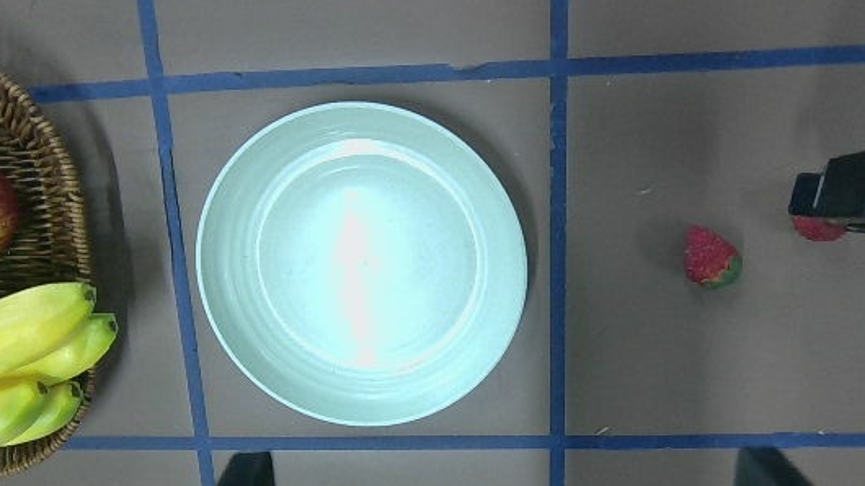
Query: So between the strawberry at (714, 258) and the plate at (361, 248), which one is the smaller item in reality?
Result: The strawberry
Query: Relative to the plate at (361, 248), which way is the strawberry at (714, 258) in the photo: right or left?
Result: Right
